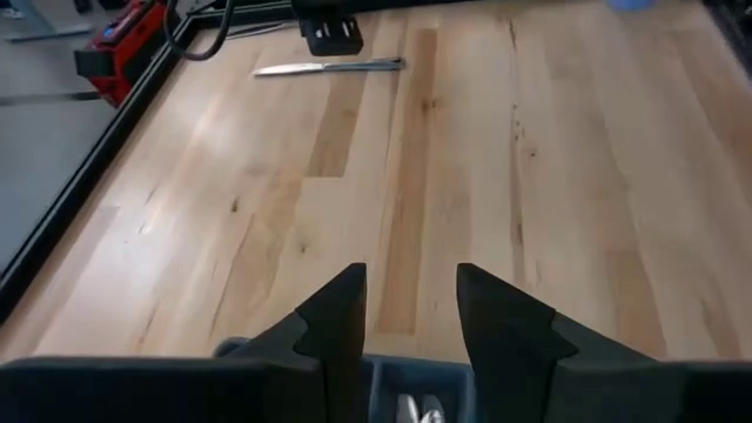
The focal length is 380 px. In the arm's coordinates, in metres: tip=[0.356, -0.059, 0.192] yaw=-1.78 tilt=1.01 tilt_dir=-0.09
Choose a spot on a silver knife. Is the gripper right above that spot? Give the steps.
Silver knife: at (393, 64)
Going straight down, the gripper lands at: (442, 403)
Error right in the picture: about -0.025 m
Error up in the picture: about 0.404 m
Picture right, in the arm's axes = (cos(yaw), sin(yaw)) = (cos(-1.78), sin(-1.78)) = (-0.208, -0.978)
Picture up, in the arm's axes = (-sin(yaw), cos(yaw)) = (0.978, -0.208)
Move = error right * picture right + error up * picture up = -0.025 * (-0.208, -0.978) + 0.404 * (0.978, -0.208) = (0.400, -0.060) m
Target = tip + move = (0.356, -0.059) + (0.400, -0.060) = (0.756, -0.119) m
Length of the move = sqrt(0.400^2 + (-0.060)^2) = 0.404 m
Lined up (within 0.02 m)? 0.404 >= 0.02, so no
